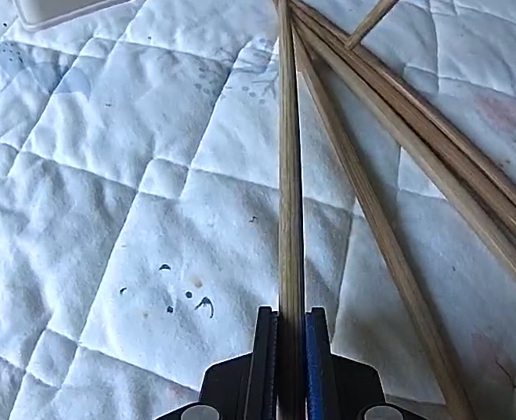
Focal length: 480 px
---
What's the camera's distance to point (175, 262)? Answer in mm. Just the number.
158
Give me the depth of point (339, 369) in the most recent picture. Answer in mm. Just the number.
94
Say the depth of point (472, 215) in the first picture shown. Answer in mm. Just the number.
162
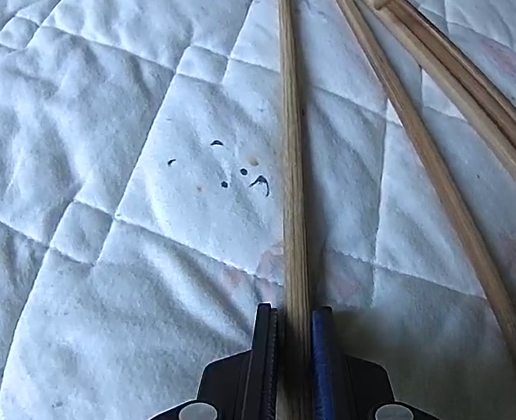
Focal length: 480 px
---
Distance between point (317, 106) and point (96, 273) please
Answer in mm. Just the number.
95
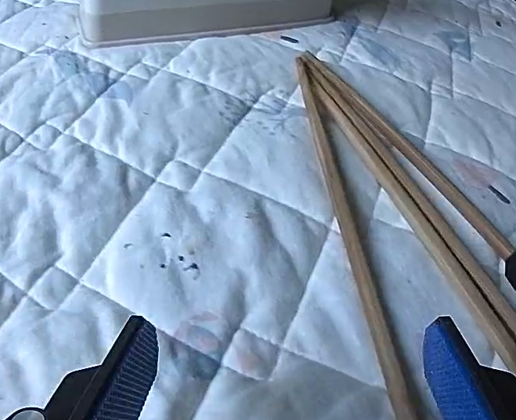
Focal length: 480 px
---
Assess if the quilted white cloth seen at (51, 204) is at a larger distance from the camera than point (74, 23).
No.
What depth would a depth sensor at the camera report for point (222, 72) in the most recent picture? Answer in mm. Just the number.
279
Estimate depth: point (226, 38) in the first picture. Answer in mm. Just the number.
225
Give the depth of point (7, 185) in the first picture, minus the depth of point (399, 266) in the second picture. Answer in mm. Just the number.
34
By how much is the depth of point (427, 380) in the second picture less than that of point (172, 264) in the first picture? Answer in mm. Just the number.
33
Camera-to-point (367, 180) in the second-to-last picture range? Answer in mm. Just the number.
156
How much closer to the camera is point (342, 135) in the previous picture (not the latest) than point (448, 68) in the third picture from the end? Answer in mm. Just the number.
52
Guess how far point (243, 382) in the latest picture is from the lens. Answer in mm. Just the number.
150
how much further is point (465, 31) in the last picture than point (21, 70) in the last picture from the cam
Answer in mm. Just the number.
128
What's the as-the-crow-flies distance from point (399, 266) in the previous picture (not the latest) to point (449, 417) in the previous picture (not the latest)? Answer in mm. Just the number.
48
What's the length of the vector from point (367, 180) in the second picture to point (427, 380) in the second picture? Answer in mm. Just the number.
67
